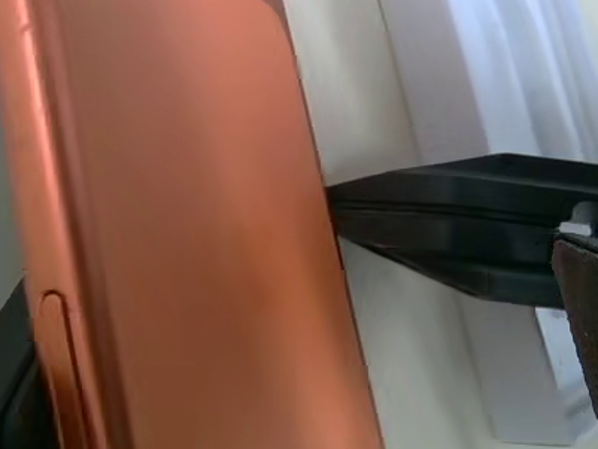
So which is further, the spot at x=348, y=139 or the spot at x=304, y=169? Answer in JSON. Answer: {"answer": "spot at x=348, y=139"}
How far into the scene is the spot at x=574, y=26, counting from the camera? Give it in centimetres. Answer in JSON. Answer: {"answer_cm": 23.1}
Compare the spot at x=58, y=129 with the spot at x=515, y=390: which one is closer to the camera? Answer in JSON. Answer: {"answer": "spot at x=58, y=129"}
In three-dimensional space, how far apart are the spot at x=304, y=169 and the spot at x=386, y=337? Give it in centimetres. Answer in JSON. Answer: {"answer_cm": 5.1}
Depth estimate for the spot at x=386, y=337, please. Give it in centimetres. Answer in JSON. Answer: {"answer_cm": 14.6}
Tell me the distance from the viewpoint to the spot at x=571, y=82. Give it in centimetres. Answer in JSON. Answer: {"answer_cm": 23.0}
